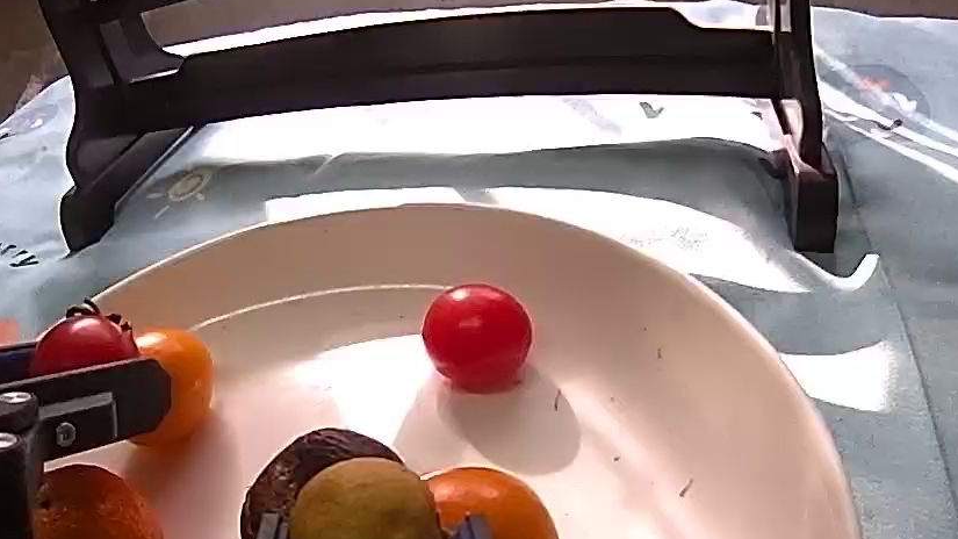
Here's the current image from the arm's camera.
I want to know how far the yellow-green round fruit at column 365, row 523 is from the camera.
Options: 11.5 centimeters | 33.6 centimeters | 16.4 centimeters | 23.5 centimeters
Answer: 11.5 centimeters
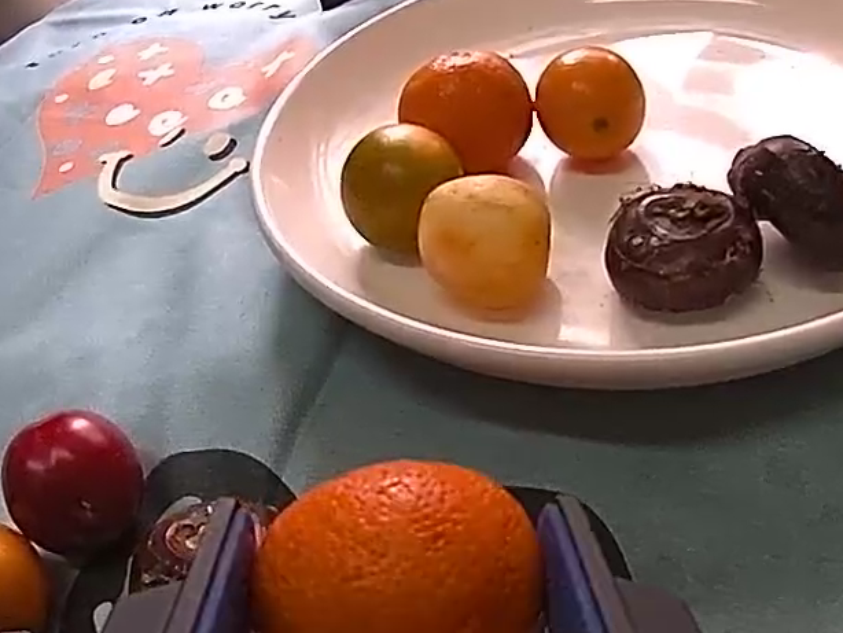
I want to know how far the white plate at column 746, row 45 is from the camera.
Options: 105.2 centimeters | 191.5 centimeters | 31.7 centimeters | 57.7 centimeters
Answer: 31.7 centimeters
